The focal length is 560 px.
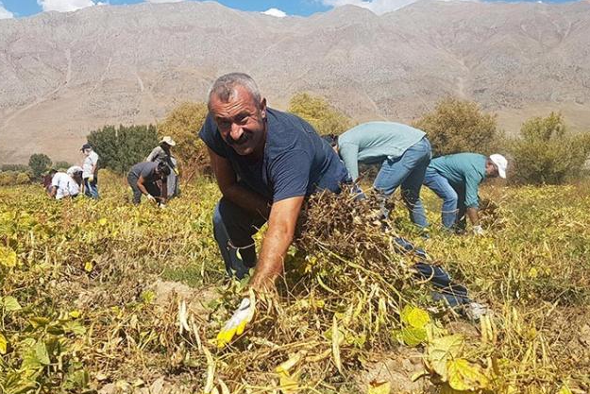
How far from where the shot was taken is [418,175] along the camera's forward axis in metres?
5.79

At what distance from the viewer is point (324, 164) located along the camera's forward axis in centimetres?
296

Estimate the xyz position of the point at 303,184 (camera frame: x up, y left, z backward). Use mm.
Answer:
(55, -37, -2534)

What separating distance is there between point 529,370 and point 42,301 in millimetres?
2596

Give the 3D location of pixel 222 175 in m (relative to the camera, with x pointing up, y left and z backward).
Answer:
(0.12, 0.41, -3.16)

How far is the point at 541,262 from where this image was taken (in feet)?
13.2

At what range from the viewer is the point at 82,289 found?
378 centimetres

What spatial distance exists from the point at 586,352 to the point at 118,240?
365cm

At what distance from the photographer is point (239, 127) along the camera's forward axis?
2531mm

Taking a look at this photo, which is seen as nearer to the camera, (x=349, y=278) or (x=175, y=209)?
(x=349, y=278)

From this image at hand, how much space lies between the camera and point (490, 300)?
349 centimetres

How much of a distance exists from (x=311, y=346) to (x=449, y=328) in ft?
3.80

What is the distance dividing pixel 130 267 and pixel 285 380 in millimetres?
2960

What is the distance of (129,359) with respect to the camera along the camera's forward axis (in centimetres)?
255

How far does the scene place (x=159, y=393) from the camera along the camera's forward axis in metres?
2.38

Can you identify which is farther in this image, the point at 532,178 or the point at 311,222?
the point at 532,178

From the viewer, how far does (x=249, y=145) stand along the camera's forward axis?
102 inches

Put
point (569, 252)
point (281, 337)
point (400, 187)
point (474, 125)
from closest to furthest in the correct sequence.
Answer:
point (281, 337) → point (569, 252) → point (400, 187) → point (474, 125)

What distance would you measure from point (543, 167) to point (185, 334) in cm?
2674

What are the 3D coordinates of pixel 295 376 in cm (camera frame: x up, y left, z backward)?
(-53, 0, -167)

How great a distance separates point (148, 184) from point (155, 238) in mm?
4817

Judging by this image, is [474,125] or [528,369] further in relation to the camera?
[474,125]

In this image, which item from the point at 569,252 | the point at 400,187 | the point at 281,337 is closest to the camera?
the point at 281,337
